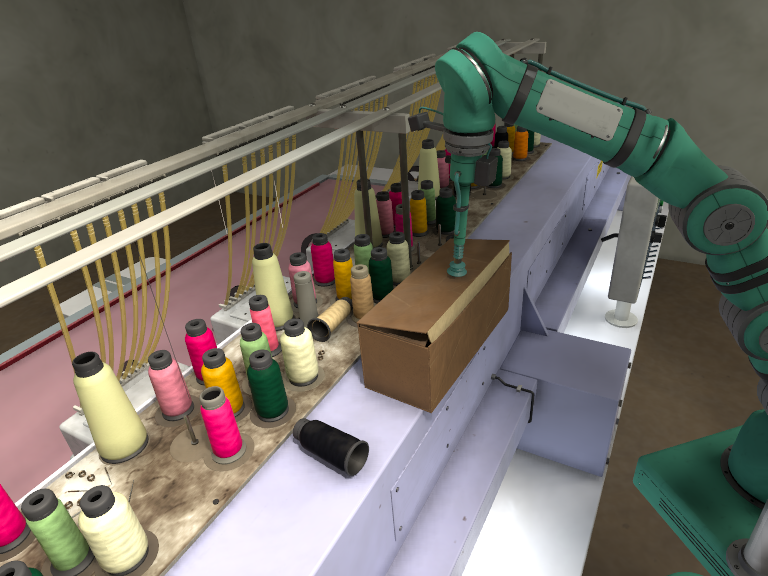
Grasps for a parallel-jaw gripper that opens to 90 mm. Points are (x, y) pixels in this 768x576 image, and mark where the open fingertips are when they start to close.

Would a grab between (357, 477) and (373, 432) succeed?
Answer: No

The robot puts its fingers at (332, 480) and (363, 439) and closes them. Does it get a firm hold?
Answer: Yes

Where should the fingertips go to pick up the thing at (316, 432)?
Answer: [[313, 472], [349, 432]]

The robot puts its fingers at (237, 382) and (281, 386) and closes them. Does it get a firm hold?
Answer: No

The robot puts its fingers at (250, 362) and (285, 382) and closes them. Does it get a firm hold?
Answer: Yes

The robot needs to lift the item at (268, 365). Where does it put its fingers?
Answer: [[241, 380], [286, 368]]

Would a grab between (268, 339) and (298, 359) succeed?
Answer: No

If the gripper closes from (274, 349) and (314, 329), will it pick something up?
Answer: Yes

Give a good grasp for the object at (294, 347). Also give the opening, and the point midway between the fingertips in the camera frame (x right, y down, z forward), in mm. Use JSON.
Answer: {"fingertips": [[275, 348], [316, 332]], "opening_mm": 70, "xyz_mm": [-139, 84, 840]}

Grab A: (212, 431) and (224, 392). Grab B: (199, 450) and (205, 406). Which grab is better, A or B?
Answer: A

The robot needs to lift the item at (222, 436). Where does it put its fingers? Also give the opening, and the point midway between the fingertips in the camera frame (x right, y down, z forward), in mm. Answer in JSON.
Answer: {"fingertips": [[194, 428], [236, 396]], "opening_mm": 71, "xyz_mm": [-227, 168, 712]}

